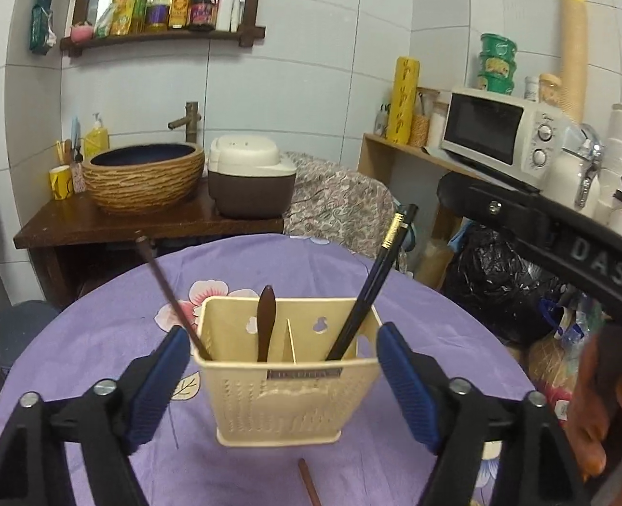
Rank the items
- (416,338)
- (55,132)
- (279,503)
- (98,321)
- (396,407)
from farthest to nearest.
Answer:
(55,132), (416,338), (98,321), (396,407), (279,503)

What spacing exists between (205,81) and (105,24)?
45.2cm

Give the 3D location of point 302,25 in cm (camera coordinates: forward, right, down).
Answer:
(90.5, -1.0, -88.6)

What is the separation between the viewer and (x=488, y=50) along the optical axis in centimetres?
70.0

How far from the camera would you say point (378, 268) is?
0.806 ft

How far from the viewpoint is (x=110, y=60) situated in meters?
0.707

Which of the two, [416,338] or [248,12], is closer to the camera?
[416,338]

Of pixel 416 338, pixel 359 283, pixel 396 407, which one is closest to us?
pixel 396 407

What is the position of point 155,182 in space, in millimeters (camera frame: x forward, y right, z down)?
(644, -380, -174)

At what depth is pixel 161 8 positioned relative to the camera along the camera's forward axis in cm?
62.8

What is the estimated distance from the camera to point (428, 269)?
1118 mm

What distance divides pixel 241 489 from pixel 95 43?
1.210 m

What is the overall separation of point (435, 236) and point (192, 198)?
93.7cm

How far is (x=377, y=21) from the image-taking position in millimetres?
982

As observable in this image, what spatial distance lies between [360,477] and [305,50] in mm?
1255

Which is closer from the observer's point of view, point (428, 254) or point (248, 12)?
point (248, 12)

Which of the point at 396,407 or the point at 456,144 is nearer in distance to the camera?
the point at 396,407

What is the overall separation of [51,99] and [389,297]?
1200 millimetres

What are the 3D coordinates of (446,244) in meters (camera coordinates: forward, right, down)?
(1.119, 0.556, -0.035)

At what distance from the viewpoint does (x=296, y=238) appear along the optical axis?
0.631m

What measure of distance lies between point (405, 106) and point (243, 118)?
0.630 m

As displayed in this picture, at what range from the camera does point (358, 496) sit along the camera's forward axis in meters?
0.218

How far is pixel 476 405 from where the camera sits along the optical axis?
0.229ft
